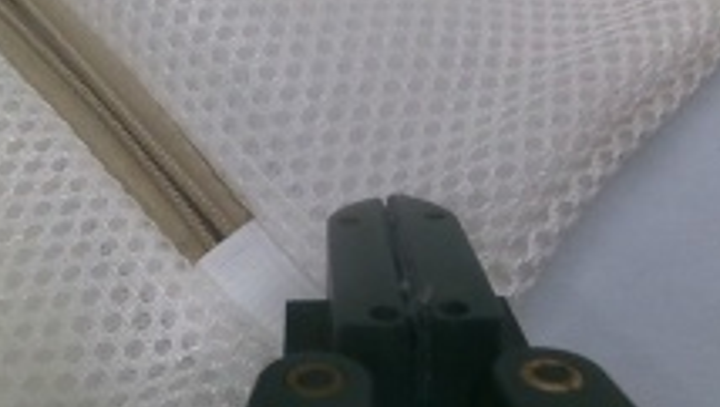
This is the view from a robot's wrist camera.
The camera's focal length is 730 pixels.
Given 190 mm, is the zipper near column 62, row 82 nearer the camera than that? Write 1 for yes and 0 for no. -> 1
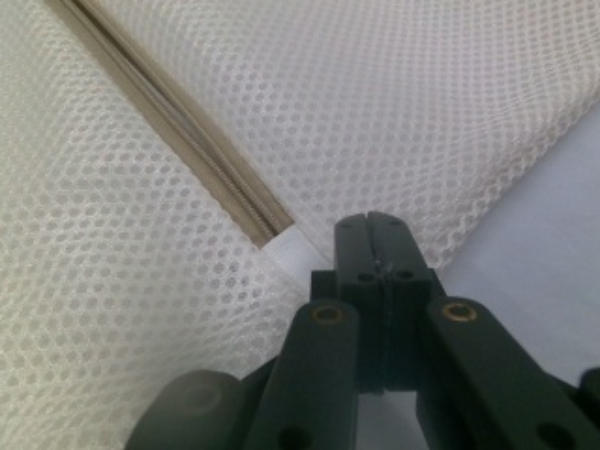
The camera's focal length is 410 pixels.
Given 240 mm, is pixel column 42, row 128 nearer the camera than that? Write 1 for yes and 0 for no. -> 1
